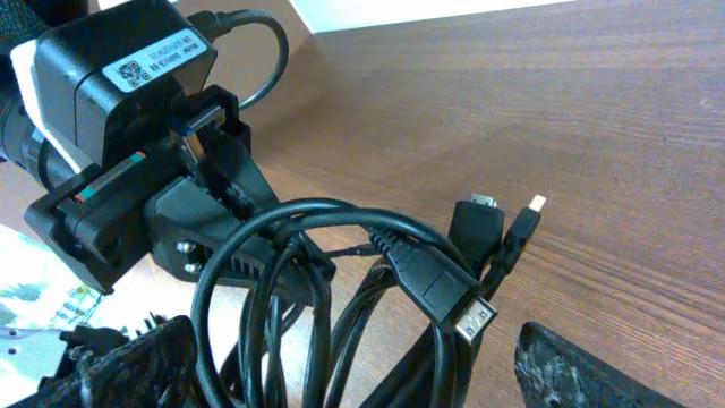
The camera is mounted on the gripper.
Q: Distance of the surface at (627, 62) from camera < 750mm?
A: yes
Q: please estimate depth for the surface at (449, 355)
Answer in millimetres. Roughly is fine. Digits only.
A: 95
Q: Please report the distance between the lens and the surface at (604, 84). Answer in millimetres. Roughly is fine. Digits only.
A: 425
